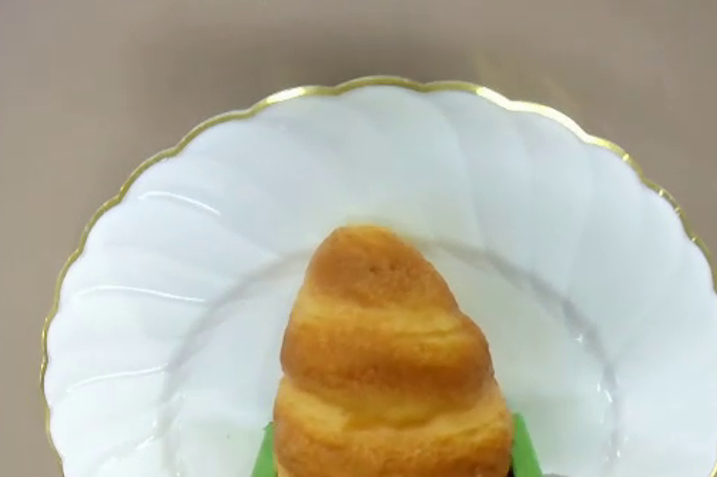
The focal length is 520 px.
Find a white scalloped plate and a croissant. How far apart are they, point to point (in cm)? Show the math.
White scalloped plate: pixel (168, 308), depth: about 13.2 cm
Croissant: pixel (389, 423), depth: about 10.5 cm
Difference across the image: about 6.3 cm
Depth difference = 13.2 - 10.5 = 2.7 cm
Distance = sqrt(difference across the image^2 + depth difference^2) = sqrt(6.3^2 + 2.7^2) = 6.9 cm
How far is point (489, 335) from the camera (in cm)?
13.3
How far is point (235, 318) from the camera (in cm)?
13.3
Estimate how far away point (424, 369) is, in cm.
10.4
